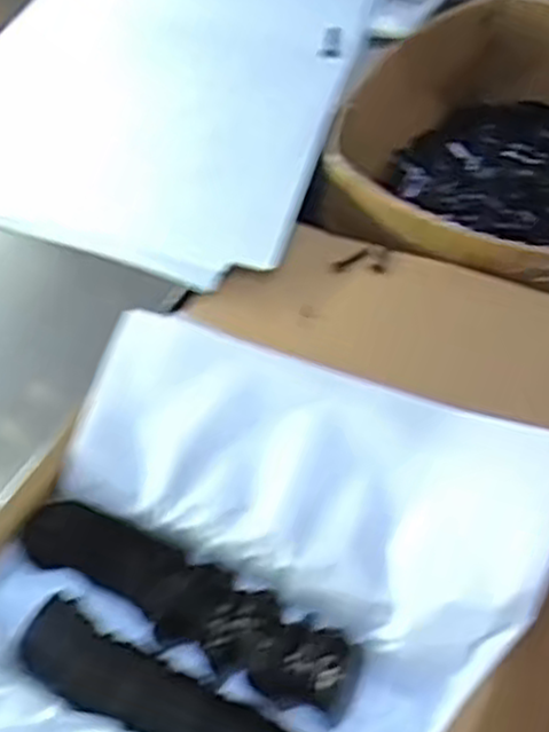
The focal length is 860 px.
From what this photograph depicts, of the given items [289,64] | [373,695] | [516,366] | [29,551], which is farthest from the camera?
[289,64]

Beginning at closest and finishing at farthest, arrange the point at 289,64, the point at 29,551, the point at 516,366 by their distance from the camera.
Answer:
the point at 29,551 < the point at 516,366 < the point at 289,64

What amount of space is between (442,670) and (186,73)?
64.6 centimetres

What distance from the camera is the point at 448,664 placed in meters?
0.485

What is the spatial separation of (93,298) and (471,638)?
0.789m

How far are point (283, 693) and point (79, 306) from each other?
75.6 centimetres

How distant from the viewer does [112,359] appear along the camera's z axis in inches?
23.11

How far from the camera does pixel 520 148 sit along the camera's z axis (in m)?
0.913

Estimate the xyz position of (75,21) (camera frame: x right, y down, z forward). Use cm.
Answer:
(-19.1, -32.8, 86.4)

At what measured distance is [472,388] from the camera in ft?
2.081

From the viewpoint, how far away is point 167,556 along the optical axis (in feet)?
1.815

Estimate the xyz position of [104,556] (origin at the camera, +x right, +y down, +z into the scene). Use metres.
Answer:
(-0.111, 0.127, 0.557)

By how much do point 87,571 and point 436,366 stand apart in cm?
29.4

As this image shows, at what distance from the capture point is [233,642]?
518 millimetres

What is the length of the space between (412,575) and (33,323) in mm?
761

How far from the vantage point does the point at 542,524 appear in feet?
1.640

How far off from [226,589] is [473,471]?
17.2 cm

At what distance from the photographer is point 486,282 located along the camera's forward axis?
0.685 meters

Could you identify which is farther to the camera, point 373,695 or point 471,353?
point 471,353

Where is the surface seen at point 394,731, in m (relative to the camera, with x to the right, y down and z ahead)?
(0.070, 0.214, 0.479)

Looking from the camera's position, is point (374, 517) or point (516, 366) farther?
point (516, 366)

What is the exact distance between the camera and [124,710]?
48.4cm

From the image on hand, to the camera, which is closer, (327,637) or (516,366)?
(327,637)
